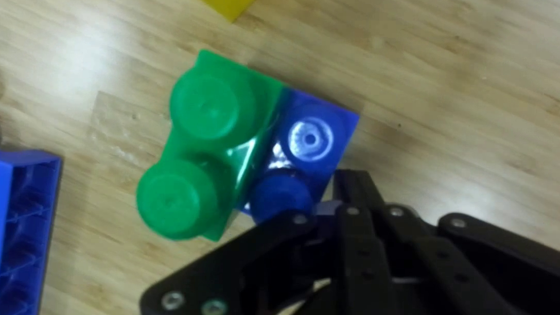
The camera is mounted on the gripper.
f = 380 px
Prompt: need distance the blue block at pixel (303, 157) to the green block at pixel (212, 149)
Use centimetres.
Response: Estimated: 3.6cm.

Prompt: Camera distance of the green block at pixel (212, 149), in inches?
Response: Somewhere near 5.3in.

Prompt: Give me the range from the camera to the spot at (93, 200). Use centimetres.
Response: Roughly 22.9cm.

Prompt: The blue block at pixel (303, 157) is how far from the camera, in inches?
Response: It's 5.9in away.

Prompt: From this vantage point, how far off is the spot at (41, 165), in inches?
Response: The spot at (41, 165) sits about 8.5in away.

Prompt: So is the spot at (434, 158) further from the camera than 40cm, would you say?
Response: No.

